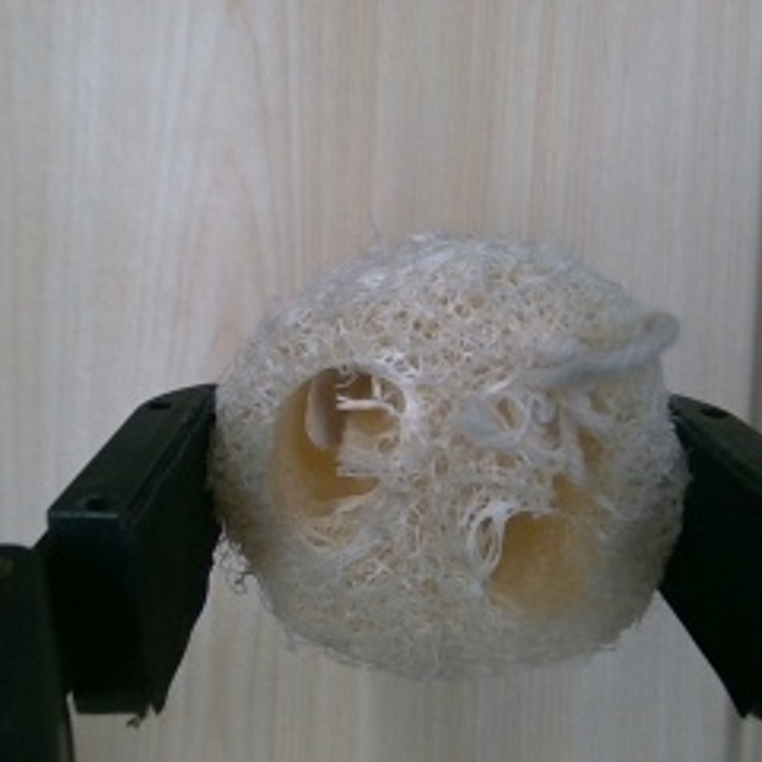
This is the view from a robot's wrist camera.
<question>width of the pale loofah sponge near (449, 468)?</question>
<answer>0.05 metres</answer>
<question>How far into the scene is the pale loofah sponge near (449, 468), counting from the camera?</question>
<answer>0.07 metres</answer>
